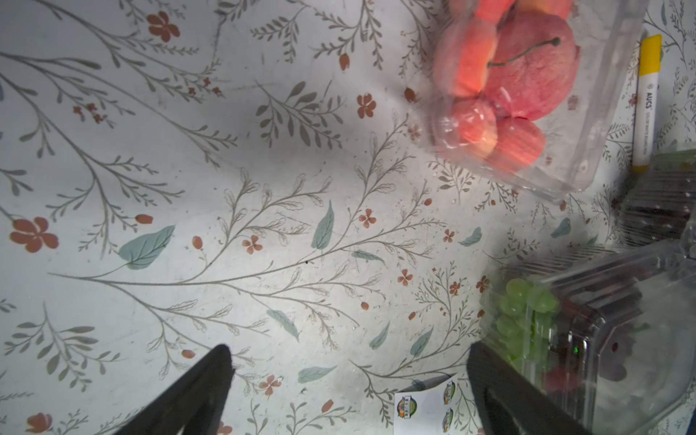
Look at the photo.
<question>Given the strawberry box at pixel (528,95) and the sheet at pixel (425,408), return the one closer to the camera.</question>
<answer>strawberry box</answer>
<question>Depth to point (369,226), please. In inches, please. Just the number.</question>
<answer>7.7</answer>
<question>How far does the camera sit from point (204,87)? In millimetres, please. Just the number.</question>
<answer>148</answer>
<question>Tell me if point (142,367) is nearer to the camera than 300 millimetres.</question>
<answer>Yes.</answer>
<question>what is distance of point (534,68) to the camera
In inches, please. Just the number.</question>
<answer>6.3</answer>
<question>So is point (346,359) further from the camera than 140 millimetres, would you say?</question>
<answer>Yes.</answer>
